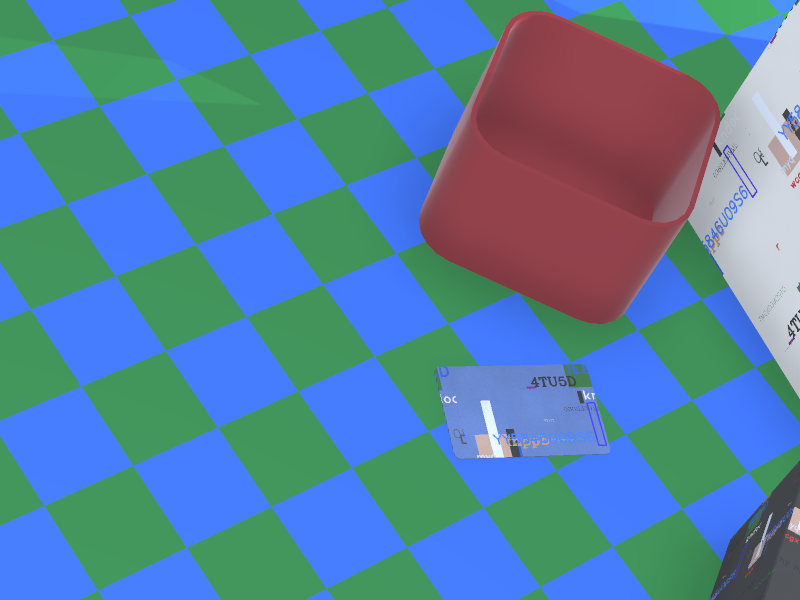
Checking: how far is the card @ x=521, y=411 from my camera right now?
108.9cm
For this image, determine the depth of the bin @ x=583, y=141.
119.0cm
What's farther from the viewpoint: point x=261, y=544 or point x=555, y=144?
Point x=555, y=144
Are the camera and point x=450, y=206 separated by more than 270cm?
Nope
